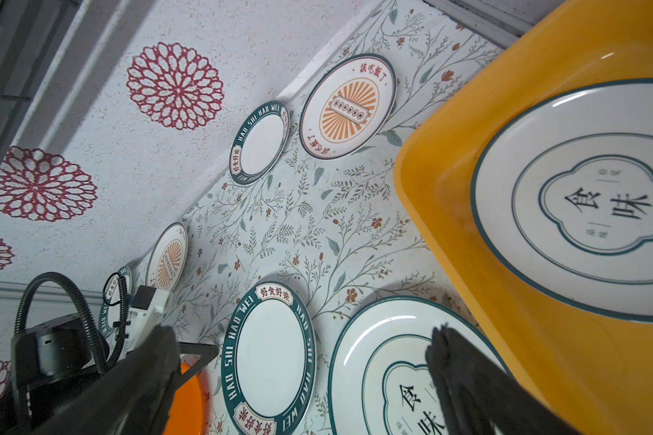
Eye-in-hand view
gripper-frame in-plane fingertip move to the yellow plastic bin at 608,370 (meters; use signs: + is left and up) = [-0.209, -0.099]
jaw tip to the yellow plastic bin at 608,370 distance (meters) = 0.237
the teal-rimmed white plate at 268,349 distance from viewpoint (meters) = 0.383
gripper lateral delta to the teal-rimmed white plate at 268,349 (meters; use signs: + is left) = 0.056
